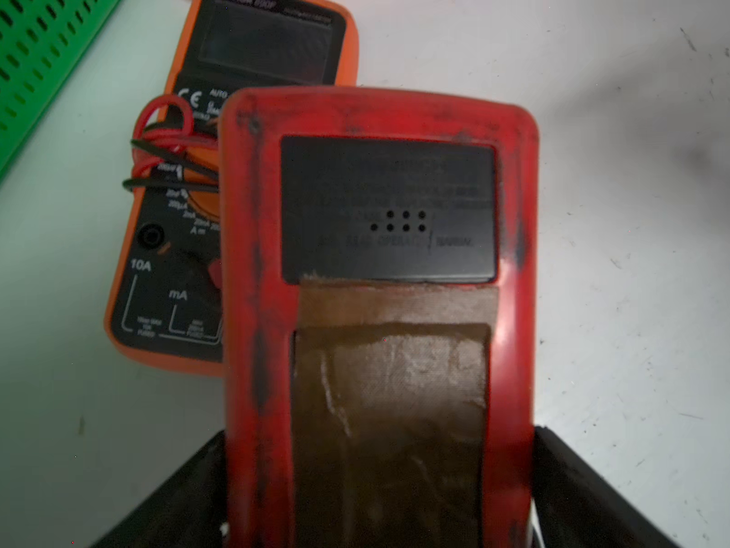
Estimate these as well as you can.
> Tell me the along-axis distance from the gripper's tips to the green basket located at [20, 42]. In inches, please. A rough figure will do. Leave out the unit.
4
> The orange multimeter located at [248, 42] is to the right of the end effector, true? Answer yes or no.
no
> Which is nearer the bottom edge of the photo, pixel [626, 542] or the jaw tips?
pixel [626, 542]
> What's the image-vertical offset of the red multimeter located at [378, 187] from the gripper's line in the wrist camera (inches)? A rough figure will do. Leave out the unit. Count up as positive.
3
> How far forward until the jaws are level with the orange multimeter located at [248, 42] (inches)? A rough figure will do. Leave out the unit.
4
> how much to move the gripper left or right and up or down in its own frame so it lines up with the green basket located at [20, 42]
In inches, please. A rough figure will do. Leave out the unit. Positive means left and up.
(7, 4)
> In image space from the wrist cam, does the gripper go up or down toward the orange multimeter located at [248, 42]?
up
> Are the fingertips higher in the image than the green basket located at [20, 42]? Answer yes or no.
no
